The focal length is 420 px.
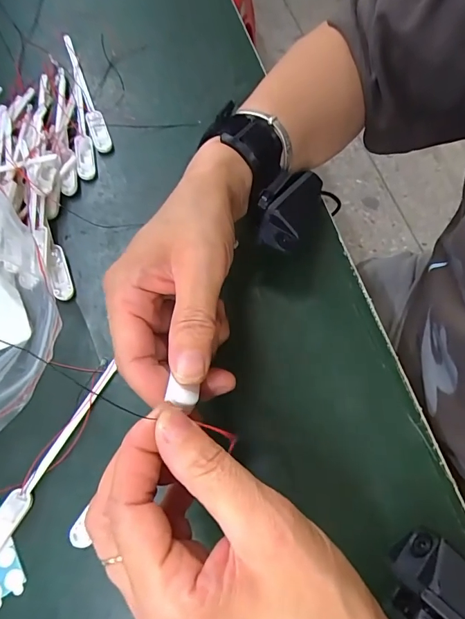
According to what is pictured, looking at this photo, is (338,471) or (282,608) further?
(338,471)

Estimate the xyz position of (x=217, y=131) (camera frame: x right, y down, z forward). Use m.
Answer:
(-0.009, -0.112, 0.261)

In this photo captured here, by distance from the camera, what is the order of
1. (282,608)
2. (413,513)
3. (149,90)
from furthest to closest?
(149,90)
(413,513)
(282,608)

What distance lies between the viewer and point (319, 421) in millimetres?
272

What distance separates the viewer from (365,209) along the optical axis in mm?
1175

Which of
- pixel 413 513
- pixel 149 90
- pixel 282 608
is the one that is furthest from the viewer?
pixel 149 90

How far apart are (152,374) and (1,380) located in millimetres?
117

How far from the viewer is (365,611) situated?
153 mm

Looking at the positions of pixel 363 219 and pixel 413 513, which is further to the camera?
pixel 363 219

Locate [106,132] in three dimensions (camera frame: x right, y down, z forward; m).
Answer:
(-0.109, -0.153, 0.359)

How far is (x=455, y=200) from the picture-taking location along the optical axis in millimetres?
1207

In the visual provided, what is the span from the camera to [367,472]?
0.26 m

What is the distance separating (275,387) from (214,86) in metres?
0.29

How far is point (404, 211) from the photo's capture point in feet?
3.85

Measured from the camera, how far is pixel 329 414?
0.27 meters

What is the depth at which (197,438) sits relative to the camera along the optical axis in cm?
16.8

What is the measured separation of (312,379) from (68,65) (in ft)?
1.19

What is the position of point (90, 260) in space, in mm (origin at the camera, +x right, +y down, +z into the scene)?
(-110, -38, 321)

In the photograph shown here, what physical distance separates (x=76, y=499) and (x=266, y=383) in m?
0.14

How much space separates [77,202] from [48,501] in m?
0.23

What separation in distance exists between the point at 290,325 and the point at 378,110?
0.18m

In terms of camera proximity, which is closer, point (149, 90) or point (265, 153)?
point (265, 153)

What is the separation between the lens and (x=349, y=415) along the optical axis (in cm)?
27.2
